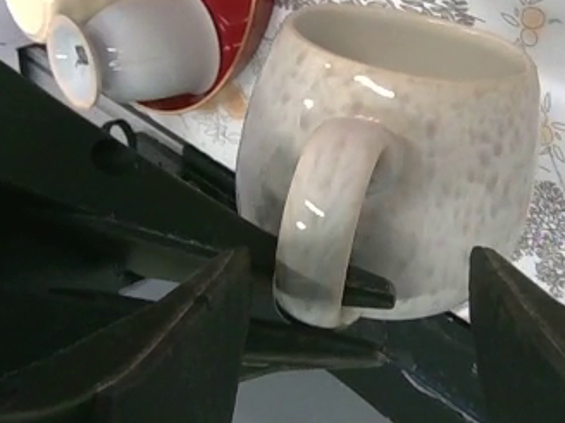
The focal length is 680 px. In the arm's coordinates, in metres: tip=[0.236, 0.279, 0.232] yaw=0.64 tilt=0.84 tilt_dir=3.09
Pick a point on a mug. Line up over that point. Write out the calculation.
Mug: pixel (410, 141)
Where the gripper would land: (444, 214)
Offset right in the picture ≈ -0.010 m
Offset up in the picture ≈ 0.017 m
Picture right, in the arm's axes = (cos(yaw), sin(yaw)) = (cos(0.64), sin(0.64)) = (0.802, 0.597)
Picture up, in the arm's axes = (-sin(yaw), cos(yaw)) = (-0.597, 0.802)
Move = offset right × picture right + offset up × picture up = -0.010 × (0.802, 0.597) + 0.017 × (-0.597, 0.802) = (-0.018, 0.008) m
Target = tip + move = (0.236, 0.279) + (-0.018, 0.008) = (0.218, 0.287) m
Distance to move = √((-0.018)² + 0.008²) = 0.01970 m
Lined up before moving (within 0.02 m)? 0.01970 < 0.02, so yes
